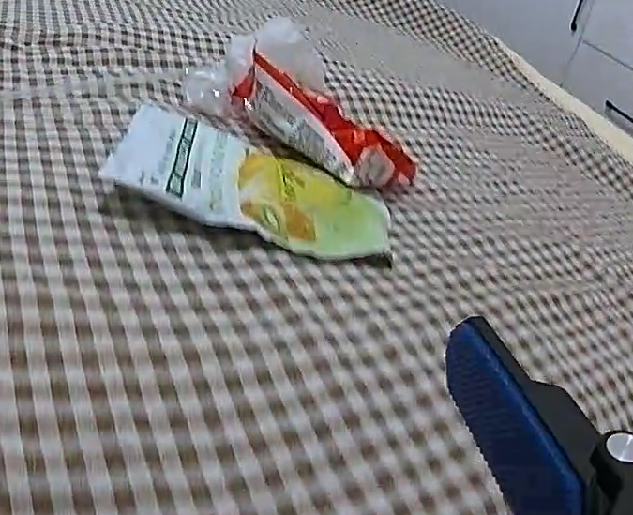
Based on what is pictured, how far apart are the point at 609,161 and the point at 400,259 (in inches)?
16.10

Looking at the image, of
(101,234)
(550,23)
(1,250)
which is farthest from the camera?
(550,23)

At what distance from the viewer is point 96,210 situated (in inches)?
10.44

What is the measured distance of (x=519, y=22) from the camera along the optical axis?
4.828ft

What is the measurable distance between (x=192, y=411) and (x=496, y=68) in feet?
2.627

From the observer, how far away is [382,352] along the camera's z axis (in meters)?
0.256

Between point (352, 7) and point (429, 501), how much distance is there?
843 millimetres

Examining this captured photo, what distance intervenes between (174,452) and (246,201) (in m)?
0.162

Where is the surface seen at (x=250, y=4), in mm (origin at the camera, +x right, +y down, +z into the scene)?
(-84, -347, 739)

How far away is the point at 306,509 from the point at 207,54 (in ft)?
1.469

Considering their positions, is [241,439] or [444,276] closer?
[241,439]

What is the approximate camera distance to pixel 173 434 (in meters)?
0.185

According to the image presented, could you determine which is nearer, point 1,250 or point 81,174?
point 1,250

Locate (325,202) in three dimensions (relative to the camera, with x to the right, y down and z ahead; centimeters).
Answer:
(0.6, -3.3, 34.3)

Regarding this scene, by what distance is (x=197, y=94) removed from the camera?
40.6cm

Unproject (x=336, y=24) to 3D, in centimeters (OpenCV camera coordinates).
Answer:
(3.5, -32.4, 76.8)

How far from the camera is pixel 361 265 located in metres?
0.314

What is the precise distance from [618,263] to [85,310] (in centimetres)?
40.2

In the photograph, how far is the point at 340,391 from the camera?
8.92 inches

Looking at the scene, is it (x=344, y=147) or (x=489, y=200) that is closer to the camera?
(x=344, y=147)

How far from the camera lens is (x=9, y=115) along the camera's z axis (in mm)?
312

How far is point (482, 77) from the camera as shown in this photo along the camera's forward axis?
0.778 m

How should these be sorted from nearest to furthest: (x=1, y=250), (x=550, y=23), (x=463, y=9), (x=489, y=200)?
(x=1, y=250)
(x=489, y=200)
(x=550, y=23)
(x=463, y=9)
